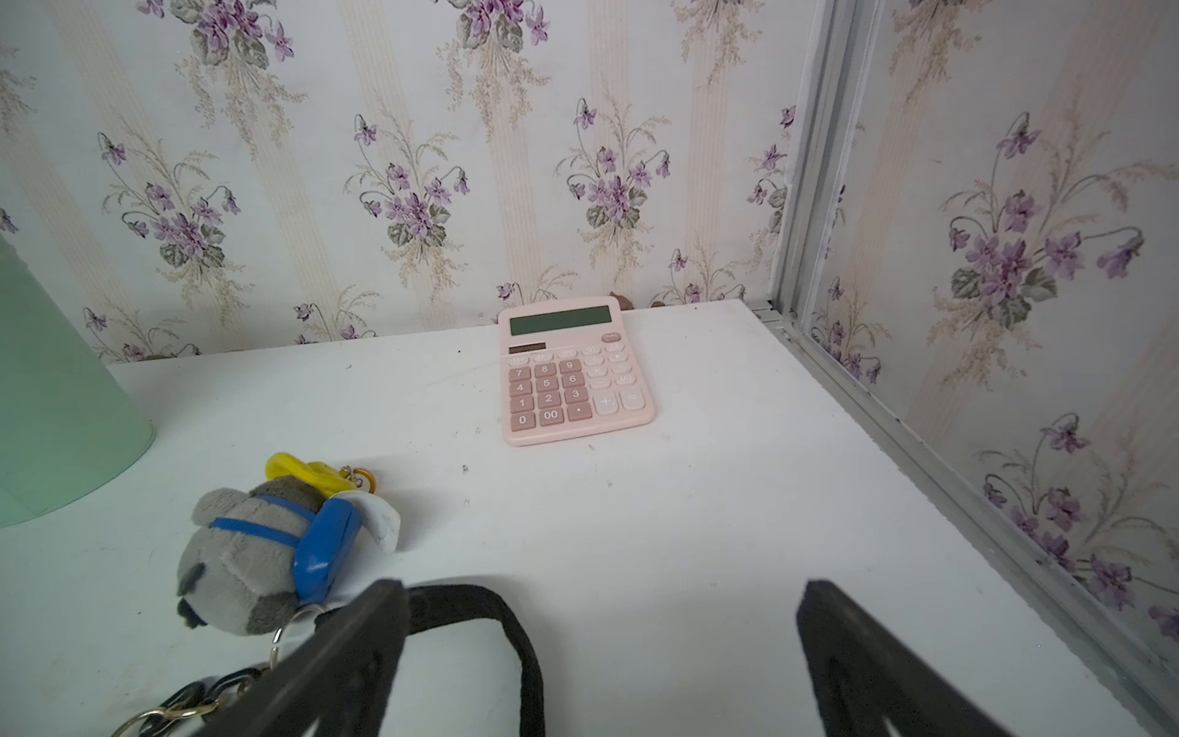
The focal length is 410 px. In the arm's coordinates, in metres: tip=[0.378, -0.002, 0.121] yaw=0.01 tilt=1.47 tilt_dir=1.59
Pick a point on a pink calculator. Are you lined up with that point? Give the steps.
Pink calculator: at (574, 369)
Going straight down, the gripper lands: below the image
Offset right in the image ≈ -0.024 m
Offset up in the image ≈ 0.242 m
Image right, in the arm's axes = (cos(yaw), sin(yaw)) = (cos(0.01), sin(0.01)) = (1.000, 0.010)
Image up, in the arm's axes = (-sin(yaw), cos(yaw)) = (-0.010, 1.000)
Move = offset right × image right + offset up × image up = -0.024 × (1.000, 0.010) + 0.242 × (-0.010, 1.000) = (-0.026, 0.242) m
New position = tip + move = (0.378, -0.002) + (-0.026, 0.242) = (0.352, 0.240) m
Length of the move = √((-0.026)² + 0.242²) = 0.243 m
Lined up (within 0.02 m)? 0.243 ≥ 0.02, so no
